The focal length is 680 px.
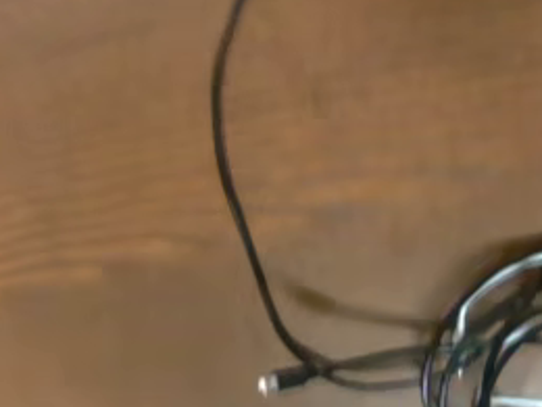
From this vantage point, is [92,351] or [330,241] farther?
[92,351]

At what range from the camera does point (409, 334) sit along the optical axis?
0.393 meters

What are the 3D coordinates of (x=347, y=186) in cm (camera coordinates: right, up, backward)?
(4.7, 1.0, -41.1)

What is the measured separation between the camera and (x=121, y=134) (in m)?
0.457

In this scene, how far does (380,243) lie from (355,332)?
56 millimetres

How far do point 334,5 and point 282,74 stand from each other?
0.053 metres

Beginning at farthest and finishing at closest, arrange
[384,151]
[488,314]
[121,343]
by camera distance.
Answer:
[121,343]
[384,151]
[488,314]

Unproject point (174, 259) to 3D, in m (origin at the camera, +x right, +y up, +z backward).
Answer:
(-0.059, -0.036, -0.440)

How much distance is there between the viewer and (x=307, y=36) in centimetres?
42.6

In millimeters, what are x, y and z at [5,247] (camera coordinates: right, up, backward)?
(-172, -29, -475)

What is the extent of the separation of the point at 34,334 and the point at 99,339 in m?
0.045

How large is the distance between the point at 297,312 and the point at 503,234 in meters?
0.132

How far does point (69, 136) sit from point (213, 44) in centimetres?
11.3

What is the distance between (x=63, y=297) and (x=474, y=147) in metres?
0.278

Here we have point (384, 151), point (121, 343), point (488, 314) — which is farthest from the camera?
point (121, 343)

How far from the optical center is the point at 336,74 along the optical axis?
41.8cm

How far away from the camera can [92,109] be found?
464 mm

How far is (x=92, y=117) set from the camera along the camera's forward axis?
0.463m

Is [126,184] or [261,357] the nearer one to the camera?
[261,357]

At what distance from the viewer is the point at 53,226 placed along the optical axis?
466mm

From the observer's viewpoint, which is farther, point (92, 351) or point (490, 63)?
point (92, 351)

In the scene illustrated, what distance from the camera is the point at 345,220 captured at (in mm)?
410

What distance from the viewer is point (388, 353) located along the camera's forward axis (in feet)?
1.300
